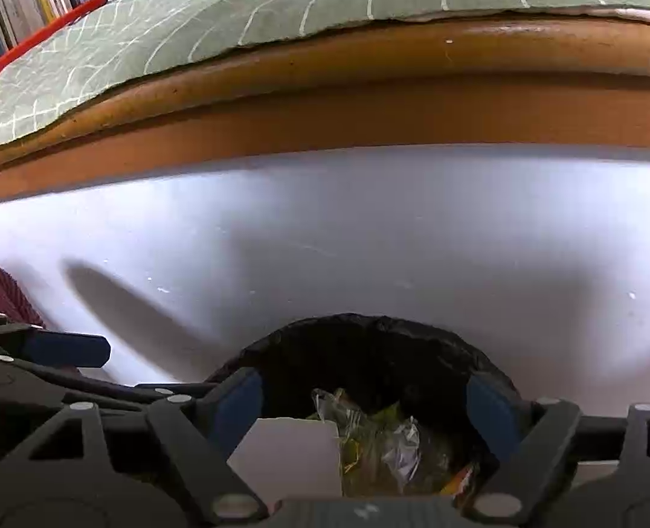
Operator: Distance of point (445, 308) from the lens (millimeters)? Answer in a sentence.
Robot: Point (445, 308) has a depth from the camera of 343 millimeters.
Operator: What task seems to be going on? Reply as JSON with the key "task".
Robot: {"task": "putting trash into a bin"}
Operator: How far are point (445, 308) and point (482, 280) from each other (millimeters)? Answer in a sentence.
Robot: Going straight from point (445, 308) to point (482, 280) covers 46 millimeters.
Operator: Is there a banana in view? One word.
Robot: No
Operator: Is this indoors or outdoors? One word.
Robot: Indoors
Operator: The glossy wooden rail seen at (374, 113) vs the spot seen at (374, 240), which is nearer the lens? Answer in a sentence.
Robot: Between the glossy wooden rail seen at (374, 113) and the spot seen at (374, 240), the one that comes first in depth is the glossy wooden rail.
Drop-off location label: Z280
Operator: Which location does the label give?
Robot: Location Z280
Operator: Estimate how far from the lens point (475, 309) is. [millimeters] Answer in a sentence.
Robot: The distance between the camera and point (475, 309) comes out to 333 millimeters.
